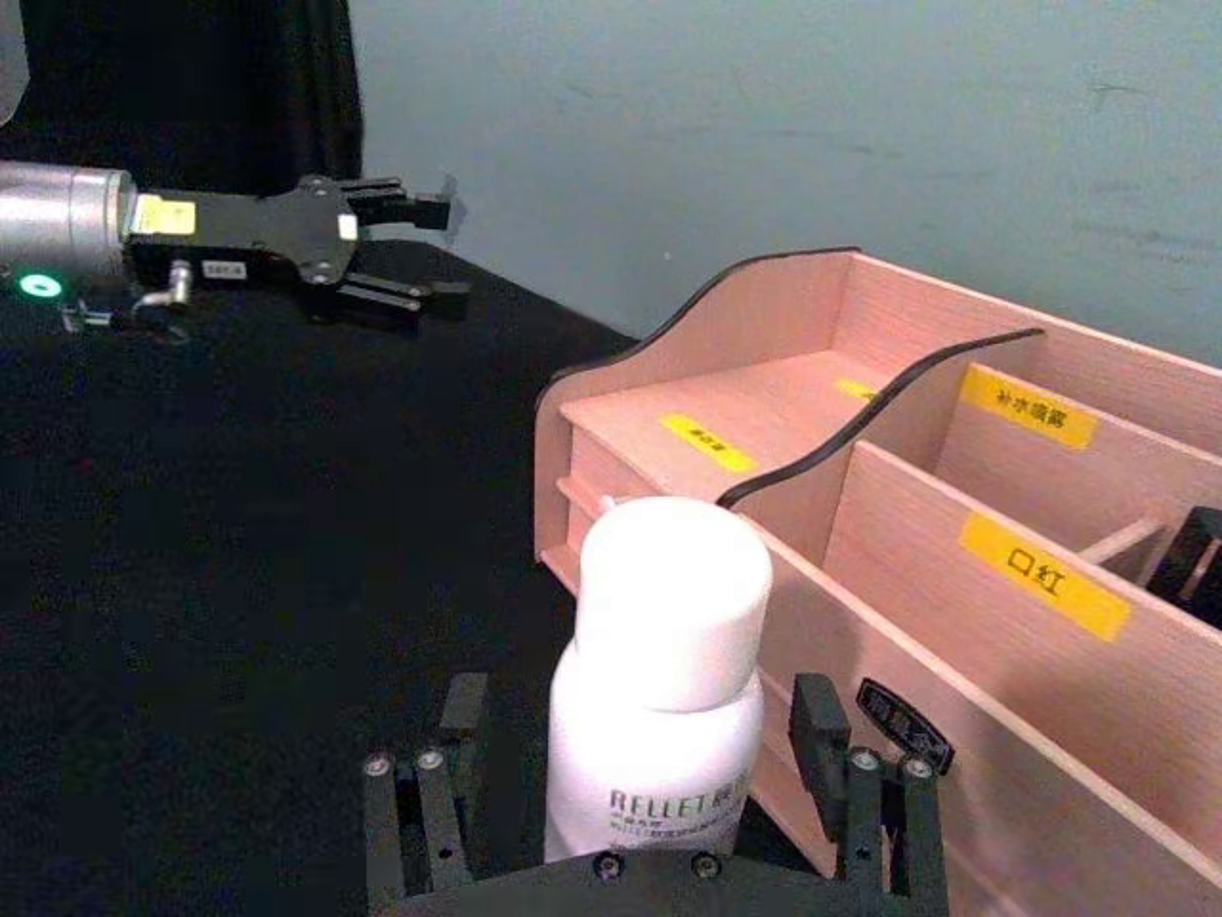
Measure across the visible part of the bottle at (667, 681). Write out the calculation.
True size ≈ 4.3 cm
Edges: (553, 675), (761, 687)
Apparent size = √((761 - 553)² + (687 - 675)²) = 208 px
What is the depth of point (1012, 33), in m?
0.369
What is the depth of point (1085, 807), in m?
0.164
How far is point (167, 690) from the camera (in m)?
0.284
